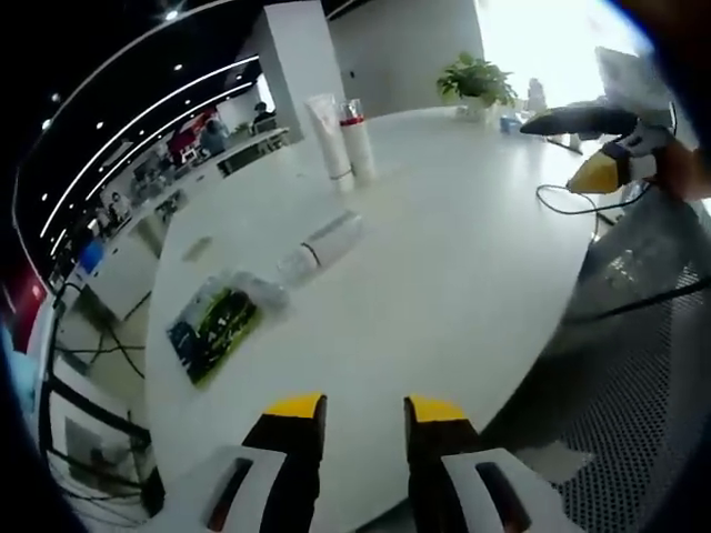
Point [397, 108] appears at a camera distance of 231.8 centimetres.
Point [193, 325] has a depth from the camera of 24.7 centimetres.
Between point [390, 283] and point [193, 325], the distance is 25.7 centimetres.
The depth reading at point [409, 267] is 24.4 centimetres.
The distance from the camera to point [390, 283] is 23.4 centimetres.
